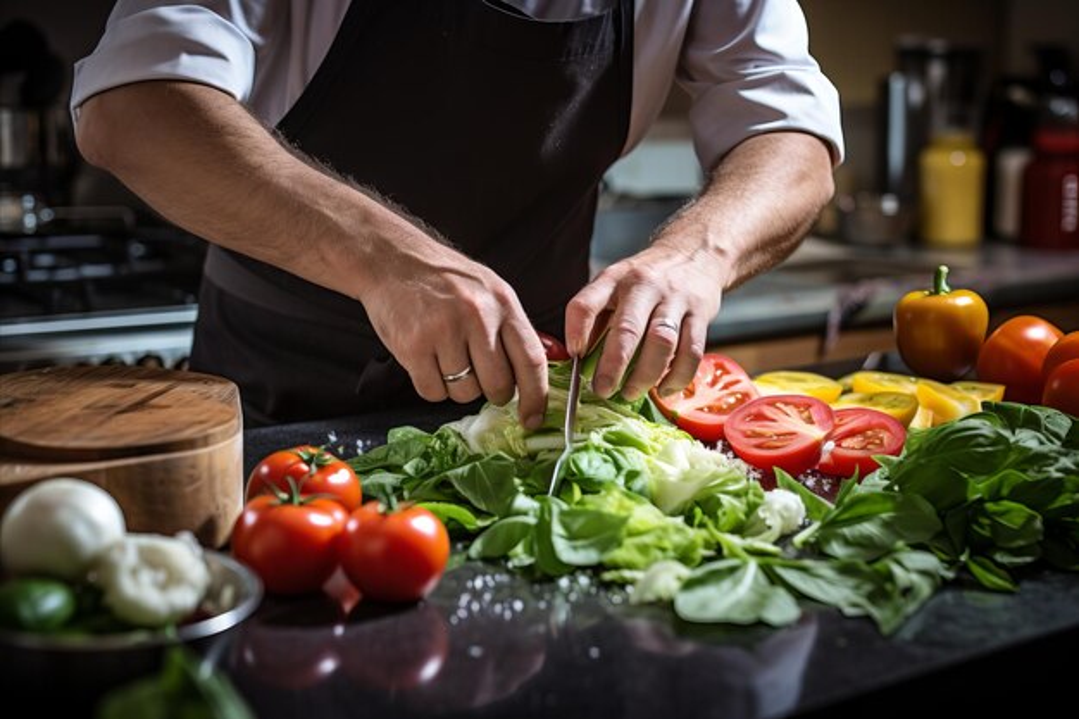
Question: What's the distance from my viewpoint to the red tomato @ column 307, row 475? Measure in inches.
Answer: about 51.7 in

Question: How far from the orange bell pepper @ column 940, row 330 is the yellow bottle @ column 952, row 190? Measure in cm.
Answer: about 131.0 cm

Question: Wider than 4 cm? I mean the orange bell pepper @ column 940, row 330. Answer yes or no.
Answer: yes

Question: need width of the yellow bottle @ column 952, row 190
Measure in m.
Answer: about 0.091 m

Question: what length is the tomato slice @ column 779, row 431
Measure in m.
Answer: about 0.073 m

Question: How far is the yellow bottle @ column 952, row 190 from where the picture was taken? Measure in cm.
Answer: about 298.0 cm

